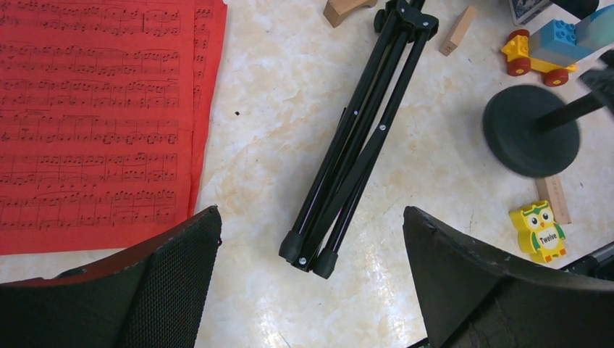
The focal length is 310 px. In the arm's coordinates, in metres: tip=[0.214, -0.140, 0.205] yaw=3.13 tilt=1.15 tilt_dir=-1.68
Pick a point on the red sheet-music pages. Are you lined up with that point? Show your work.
Red sheet-music pages: at (94, 116)
Spot straight below the gripper: (273, 239)
Offset right in the image ≈ -0.186 m
Offset up in the image ≈ 0.120 m
Image right, in the arm's axes = (cos(yaw), sin(yaw)) = (cos(3.13), sin(3.13)) = (-1.000, 0.012)
Image up, in the arm's axes = (-sin(yaw), cos(yaw)) = (-0.012, -1.000)
Move = offset right × image right + offset up × image up = -0.186 × (-1.000, 0.012) + 0.120 × (-0.012, -1.000) = (0.185, -0.122) m
Target = tip + move = (0.214, -0.140) + (0.185, -0.122) = (0.399, -0.262) m
Length of the move = √(0.185² + (-0.122)²) = 0.222 m
Lined up (within 0.02 m)? 0.222 ≥ 0.02, so no
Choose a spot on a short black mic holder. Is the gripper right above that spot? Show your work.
Short black mic holder: at (532, 130)
Spot straight below the gripper: (273, 239)
Offset right in the image ≈ 0.260 m
Offset up in the image ≈ 0.109 m
Image right, in the arm's axes = (cos(yaw), sin(yaw)) = (cos(3.13), sin(3.13)) = (-1.000, 0.012)
Image up, in the arm's axes = (-sin(yaw), cos(yaw)) = (-0.012, -1.000)
Move = offset right × image right + offset up × image up = 0.260 × (-1.000, 0.012) + 0.109 × (-0.012, -1.000) = (-0.261, -0.106) m
Target = tip + move = (0.214, -0.140) + (-0.261, -0.106) = (-0.047, -0.246) m
Length of the move = √((-0.261)² + (-0.106)²) = 0.282 m
Lined up (within 0.02 m)? 0.282 ≥ 0.02, so no
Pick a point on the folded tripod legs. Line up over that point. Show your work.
Folded tripod legs: at (355, 138)
Spot straight below the gripper: (273, 239)
Offset right in the image ≈ 0.074 m
Offset up in the image ≈ 0.098 m
Image right, in the arm's axes = (cos(yaw), sin(yaw)) = (cos(3.13), sin(3.13)) = (-1.000, 0.012)
Image up, in the arm's axes = (-sin(yaw), cos(yaw)) = (-0.012, -1.000)
Move = offset right × image right + offset up × image up = 0.074 × (-1.000, 0.012) + 0.098 × (-0.012, -1.000) = (-0.075, -0.097) m
Target = tip + move = (0.214, -0.140) + (-0.075, -0.097) = (0.139, -0.237) m
Length of the move = √((-0.075)² + (-0.097)²) = 0.123 m
Already lined up (within 0.02 m)? 0.123 ≥ 0.02, so no
